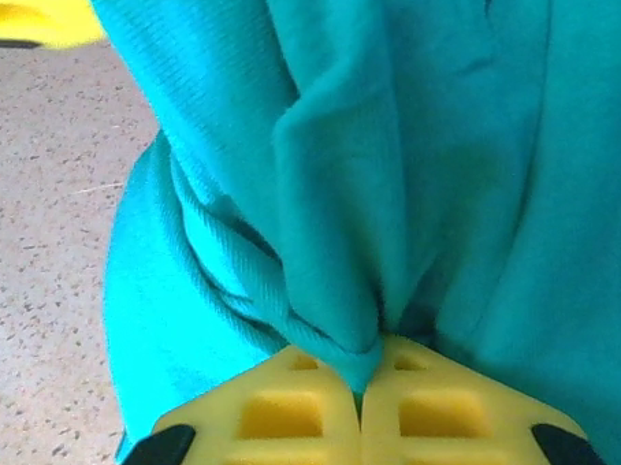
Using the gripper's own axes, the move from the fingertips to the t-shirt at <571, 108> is 38 mm right, 39 mm up and 23 mm forward.
